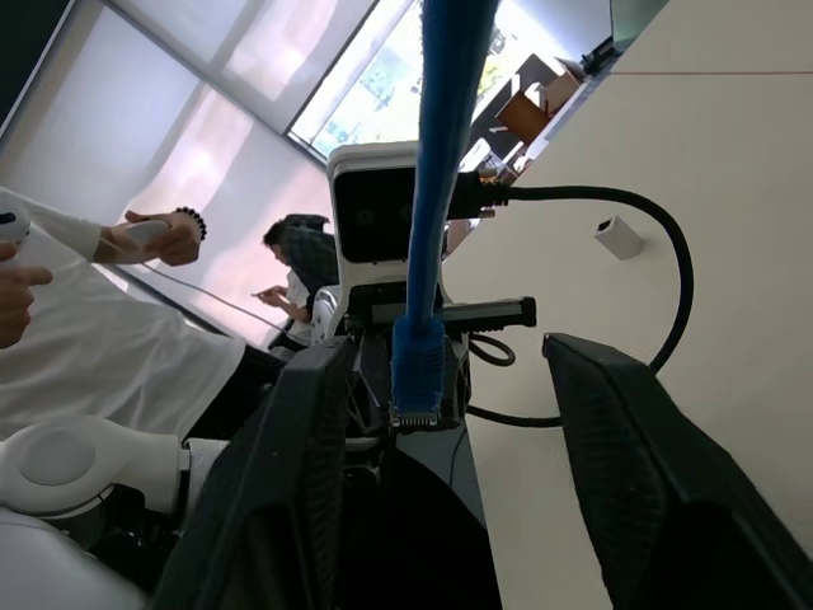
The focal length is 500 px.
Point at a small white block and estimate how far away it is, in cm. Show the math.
Location: (619, 237)
Edge pixels: (601, 222), (636, 254)
Span in pixels = sqrt((636 - 601)^2 + (254 - 222)^2) = 47 px
True span ≈ 3.7 cm
Depth = focal length * true span / span in pixels = 500 * 3.7 / 47 = 39.4 cm
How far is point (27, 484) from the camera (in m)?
0.308
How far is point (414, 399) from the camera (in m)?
0.115
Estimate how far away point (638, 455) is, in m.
0.065
